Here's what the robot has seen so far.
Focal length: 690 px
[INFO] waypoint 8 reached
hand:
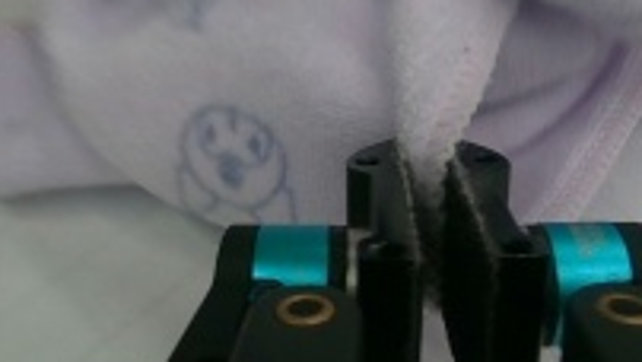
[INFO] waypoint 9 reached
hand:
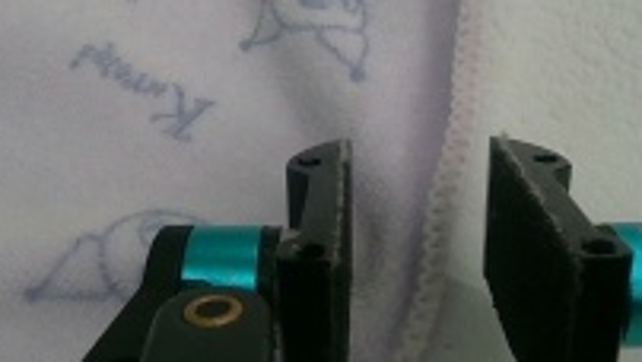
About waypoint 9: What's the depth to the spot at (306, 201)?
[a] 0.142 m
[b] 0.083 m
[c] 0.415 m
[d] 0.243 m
b
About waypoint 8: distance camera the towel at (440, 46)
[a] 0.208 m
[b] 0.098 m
b
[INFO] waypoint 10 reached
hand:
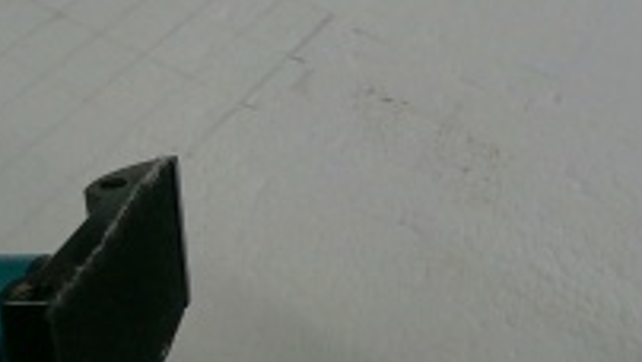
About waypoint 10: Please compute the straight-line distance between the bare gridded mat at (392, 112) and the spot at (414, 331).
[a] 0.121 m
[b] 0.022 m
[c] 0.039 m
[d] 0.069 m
d
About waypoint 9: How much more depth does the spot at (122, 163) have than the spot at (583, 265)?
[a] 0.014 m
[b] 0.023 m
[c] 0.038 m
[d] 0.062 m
c
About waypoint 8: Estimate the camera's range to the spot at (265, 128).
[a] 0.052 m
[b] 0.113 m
b
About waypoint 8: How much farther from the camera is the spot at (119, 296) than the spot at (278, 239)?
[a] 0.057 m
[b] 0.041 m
a
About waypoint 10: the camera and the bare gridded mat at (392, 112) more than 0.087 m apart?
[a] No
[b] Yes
b
